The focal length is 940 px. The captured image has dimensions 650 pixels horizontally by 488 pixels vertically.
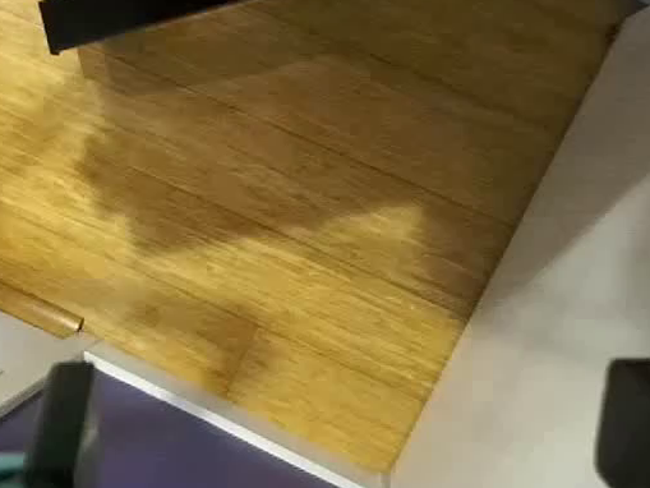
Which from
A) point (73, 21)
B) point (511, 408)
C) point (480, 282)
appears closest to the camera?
point (511, 408)

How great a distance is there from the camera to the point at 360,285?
1301mm

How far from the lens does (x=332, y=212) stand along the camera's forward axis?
129.1 cm

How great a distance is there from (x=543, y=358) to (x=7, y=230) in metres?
0.803

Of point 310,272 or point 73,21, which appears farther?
point 310,272

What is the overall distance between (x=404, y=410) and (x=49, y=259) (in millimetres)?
552

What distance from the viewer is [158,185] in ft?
4.292

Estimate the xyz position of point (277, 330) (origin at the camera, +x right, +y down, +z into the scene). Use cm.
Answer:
(-6.8, 12.2, 132.0)

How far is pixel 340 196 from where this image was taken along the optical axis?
1288 millimetres

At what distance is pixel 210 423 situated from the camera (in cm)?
127.1

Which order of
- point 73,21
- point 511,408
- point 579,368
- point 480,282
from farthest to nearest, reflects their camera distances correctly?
1. point 480,282
2. point 73,21
3. point 511,408
4. point 579,368

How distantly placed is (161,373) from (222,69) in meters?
0.438

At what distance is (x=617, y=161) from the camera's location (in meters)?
1.022

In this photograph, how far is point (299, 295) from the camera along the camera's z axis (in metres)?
1.311

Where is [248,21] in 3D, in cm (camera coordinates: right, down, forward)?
(-10.5, -29.7, 126.6)

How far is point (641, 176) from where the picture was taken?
2.975ft

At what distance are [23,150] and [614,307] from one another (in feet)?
2.848

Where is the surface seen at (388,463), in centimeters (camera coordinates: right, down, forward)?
(8.6, 30.7, 132.8)

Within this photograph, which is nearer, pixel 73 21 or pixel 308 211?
pixel 73 21

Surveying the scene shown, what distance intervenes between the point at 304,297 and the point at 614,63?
19.06 inches

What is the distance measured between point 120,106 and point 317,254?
344 millimetres

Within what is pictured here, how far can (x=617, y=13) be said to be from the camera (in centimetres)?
123.4
